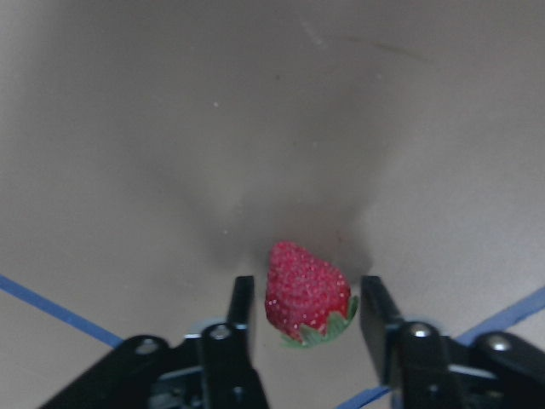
<question>Planning a pinch grasp on the strawberry at pixel column 309, row 304: how wide is it? Use millimeters.</question>
<answer>roughly 37 mm</answer>
